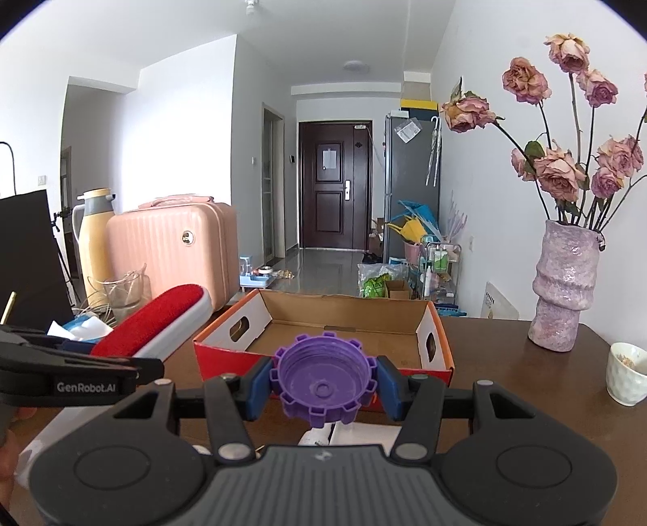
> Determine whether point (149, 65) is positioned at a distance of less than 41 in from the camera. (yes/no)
no
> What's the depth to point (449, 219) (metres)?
~2.270 m
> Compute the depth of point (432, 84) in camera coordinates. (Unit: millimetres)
~2708 mm
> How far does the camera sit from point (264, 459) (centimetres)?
~5.3 cm
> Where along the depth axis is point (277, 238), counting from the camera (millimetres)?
~4088 mm
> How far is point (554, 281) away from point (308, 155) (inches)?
~181.1 in
